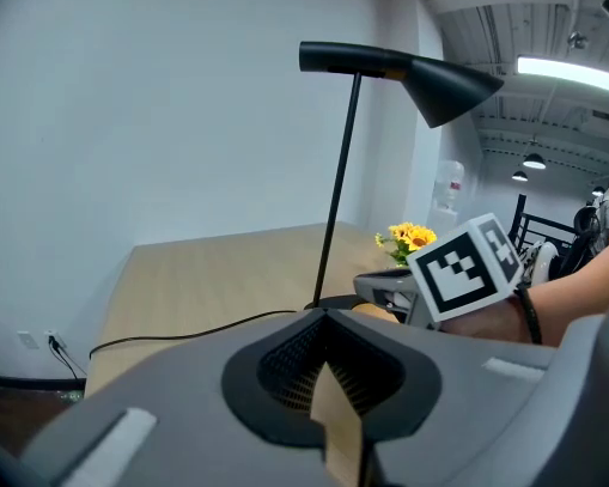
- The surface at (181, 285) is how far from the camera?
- ~38 cm.
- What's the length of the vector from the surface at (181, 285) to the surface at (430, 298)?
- ~47 cm.
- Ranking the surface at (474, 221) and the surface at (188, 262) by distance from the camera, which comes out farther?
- The surface at (188, 262).
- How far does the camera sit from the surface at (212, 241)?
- ~62 cm.
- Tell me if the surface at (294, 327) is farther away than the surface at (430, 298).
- No.
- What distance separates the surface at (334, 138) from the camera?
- ~80 cm.
